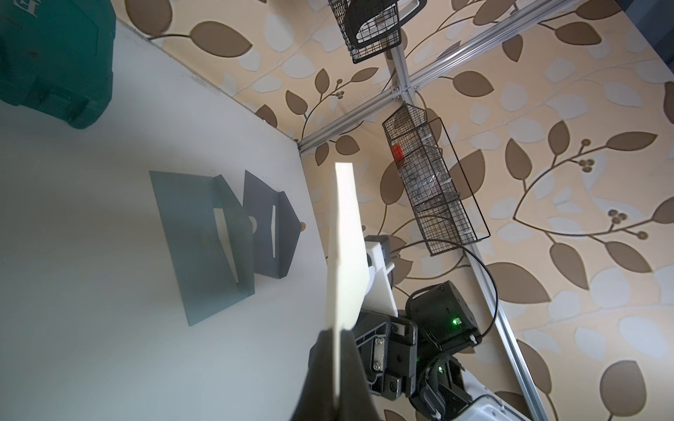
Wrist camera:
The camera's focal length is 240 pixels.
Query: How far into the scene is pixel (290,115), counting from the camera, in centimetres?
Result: approximately 74.8 centimetres
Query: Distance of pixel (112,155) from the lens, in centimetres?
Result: approximately 30.6 centimetres
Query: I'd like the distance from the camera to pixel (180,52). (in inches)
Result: approximately 18.9 inches
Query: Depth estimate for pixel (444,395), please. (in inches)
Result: approximately 11.2 inches
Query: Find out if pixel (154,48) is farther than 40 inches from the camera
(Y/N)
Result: N
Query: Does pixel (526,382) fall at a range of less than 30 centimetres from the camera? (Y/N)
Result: N
